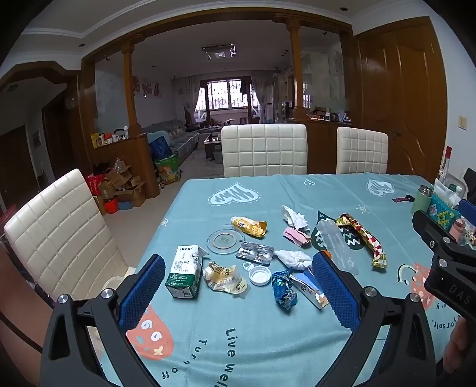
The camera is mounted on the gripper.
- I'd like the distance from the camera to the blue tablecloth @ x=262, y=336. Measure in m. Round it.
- It's 0.21 meters away.
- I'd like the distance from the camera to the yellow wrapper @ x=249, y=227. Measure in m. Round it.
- It's 0.42 meters away.
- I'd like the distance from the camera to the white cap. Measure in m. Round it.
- It's 0.32 meters away.
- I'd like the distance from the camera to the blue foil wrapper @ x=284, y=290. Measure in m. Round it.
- It's 0.25 meters away.
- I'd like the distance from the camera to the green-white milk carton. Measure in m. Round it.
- It's 0.29 meters away.
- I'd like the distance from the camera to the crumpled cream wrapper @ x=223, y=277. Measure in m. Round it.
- It's 0.30 meters away.
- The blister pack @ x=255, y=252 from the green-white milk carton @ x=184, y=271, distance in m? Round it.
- Around 0.15 meters, point to point.
